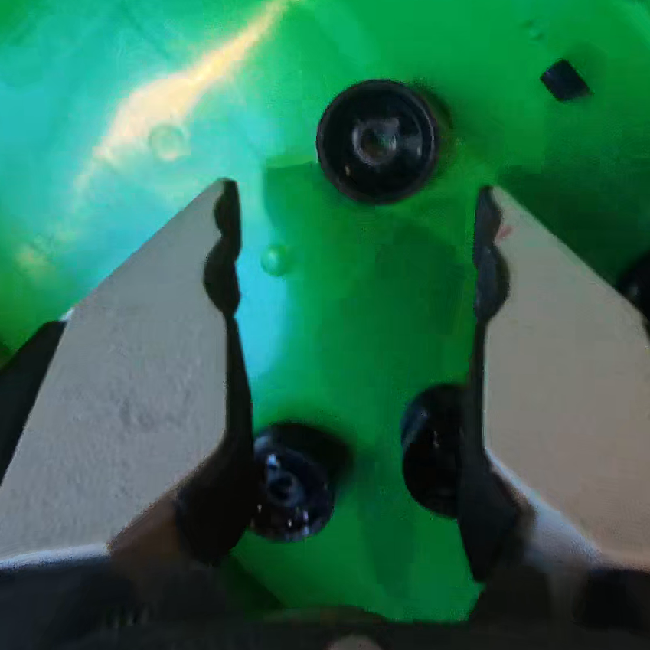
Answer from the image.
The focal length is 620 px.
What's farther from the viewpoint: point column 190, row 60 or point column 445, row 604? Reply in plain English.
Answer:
Seen from the camera, of point column 190, row 60 and point column 445, row 604 the further one is point column 445, row 604.
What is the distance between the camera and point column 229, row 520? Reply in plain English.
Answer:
The distance from the camera to point column 229, row 520 is 7.8cm.
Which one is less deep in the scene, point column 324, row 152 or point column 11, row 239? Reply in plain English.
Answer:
Between point column 324, row 152 and point column 11, row 239, the one that comes first in depth is point column 324, row 152.
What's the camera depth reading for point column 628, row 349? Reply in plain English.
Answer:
The distance between the camera and point column 628, row 349 comes out to 8.6cm.
